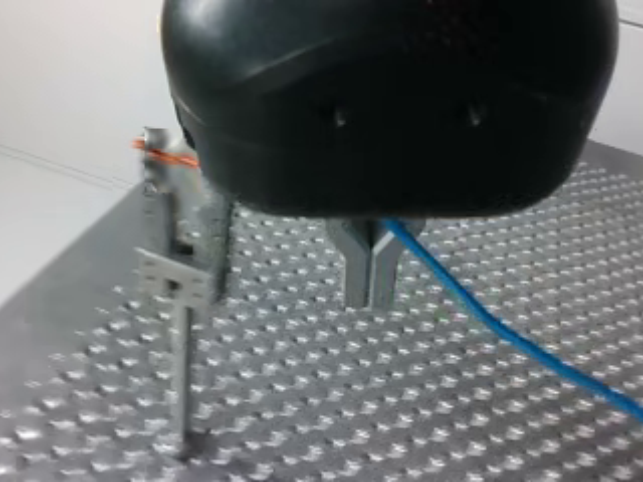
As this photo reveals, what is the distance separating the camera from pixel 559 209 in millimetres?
547

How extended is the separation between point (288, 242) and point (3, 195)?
1.293 metres

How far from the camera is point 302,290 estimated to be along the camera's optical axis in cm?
40.7

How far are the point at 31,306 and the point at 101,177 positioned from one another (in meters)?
1.277

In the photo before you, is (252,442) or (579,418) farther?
(579,418)

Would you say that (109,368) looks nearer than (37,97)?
Yes

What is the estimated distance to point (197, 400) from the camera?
1.057ft

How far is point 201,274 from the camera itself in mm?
220

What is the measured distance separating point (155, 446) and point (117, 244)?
0.525 ft

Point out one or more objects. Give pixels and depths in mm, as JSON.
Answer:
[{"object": "small perforated clip", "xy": [177, 282], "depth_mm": 228}, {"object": "thin metal post", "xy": [181, 382], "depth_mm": 269}]

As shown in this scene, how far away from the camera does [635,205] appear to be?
1.886 ft

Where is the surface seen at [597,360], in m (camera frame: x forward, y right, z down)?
(0.399, 0.181, 0.078)

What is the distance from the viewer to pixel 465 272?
1.481 feet

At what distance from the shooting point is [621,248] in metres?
0.513

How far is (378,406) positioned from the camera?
0.339m

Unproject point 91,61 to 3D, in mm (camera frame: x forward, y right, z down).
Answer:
(1362, -507, -396)

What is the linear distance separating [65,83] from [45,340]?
1240 mm
